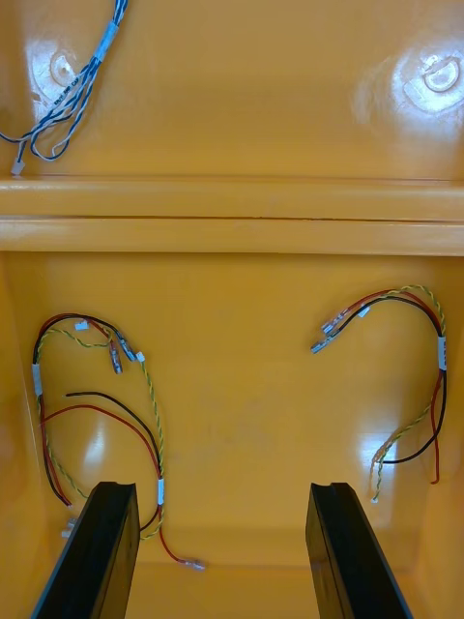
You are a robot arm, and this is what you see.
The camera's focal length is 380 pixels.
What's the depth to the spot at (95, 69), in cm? 20.9cm
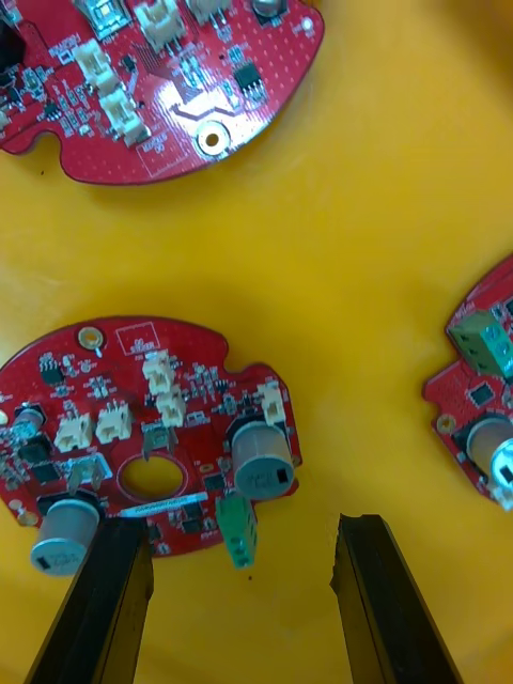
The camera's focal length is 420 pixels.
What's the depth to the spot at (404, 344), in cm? 12.7cm
